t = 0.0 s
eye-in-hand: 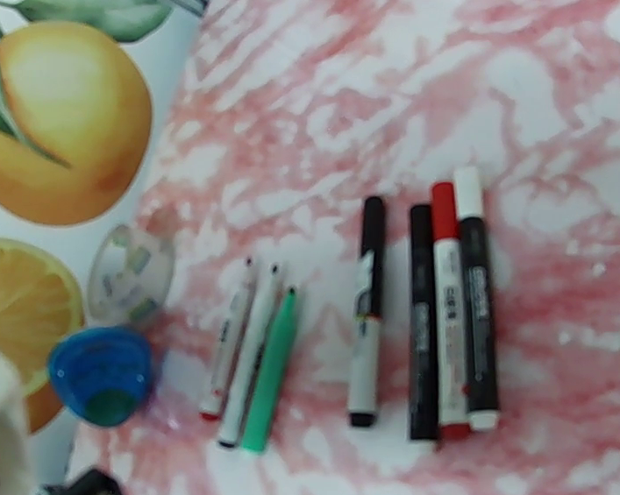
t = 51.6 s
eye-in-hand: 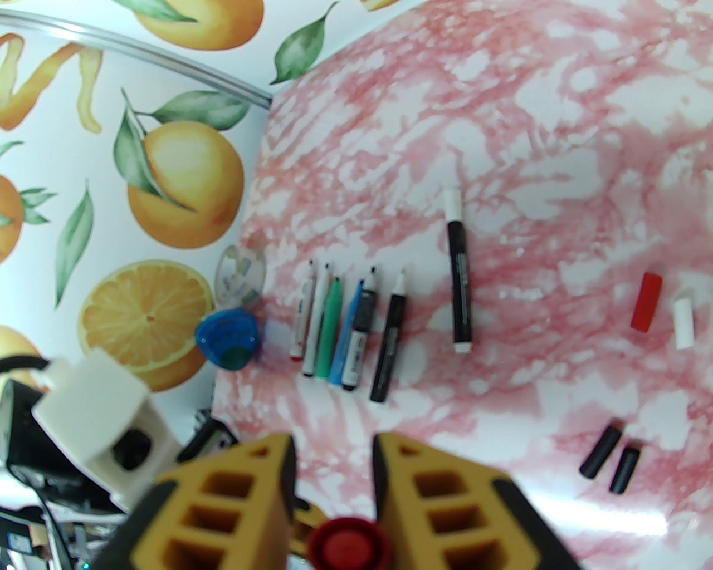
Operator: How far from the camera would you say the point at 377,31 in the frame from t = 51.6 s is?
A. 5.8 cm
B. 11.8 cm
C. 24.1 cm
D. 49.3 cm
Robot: D
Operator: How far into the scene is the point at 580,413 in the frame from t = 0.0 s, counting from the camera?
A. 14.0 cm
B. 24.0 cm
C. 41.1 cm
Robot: B
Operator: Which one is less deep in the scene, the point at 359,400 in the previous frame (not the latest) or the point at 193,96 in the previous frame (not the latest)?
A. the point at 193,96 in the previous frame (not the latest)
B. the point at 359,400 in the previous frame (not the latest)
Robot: B
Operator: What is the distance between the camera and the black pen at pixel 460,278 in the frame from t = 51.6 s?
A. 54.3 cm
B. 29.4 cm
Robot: B
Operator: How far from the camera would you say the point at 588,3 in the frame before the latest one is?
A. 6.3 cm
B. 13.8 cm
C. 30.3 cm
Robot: C
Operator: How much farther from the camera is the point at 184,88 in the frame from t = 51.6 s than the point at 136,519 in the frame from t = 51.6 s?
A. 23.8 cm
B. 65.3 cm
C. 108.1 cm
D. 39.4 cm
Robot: B
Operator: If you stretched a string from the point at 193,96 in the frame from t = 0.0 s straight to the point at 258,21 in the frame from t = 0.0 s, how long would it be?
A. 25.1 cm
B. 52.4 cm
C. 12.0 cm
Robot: C
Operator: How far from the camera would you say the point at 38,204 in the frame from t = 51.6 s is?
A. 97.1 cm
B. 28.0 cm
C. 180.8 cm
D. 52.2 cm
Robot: D
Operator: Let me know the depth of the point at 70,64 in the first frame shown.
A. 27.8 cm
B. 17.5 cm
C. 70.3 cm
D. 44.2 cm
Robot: C
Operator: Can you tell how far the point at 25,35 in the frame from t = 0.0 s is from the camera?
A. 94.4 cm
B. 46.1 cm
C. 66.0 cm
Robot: C
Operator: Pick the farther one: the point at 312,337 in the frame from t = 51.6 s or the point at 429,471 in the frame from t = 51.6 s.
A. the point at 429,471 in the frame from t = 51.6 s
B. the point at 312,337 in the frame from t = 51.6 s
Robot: B
